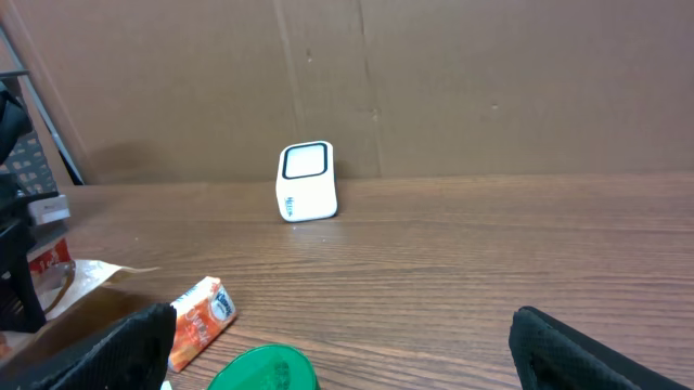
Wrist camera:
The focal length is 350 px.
how far to the snack bag @ <206, 310> from the fingertips
Report lengths in cm. 28.6 centimetres
